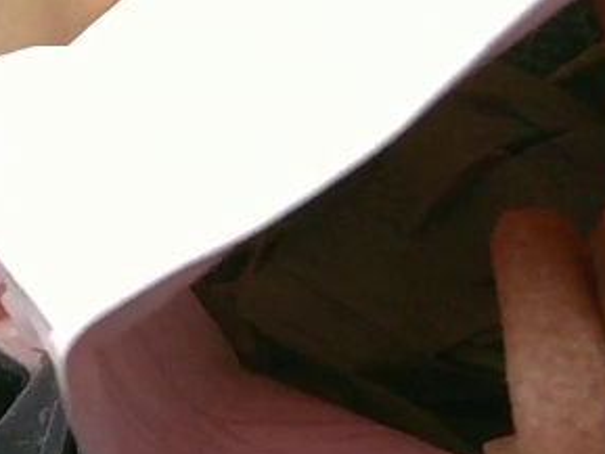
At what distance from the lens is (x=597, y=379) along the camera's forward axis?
0.061m

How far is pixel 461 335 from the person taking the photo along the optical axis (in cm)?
10.1

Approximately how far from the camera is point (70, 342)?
0.226 feet

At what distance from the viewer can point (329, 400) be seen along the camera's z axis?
107mm

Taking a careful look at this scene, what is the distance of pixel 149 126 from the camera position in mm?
82

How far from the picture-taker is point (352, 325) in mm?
102

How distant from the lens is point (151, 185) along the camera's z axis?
77mm

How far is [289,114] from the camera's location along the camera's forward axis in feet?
0.253
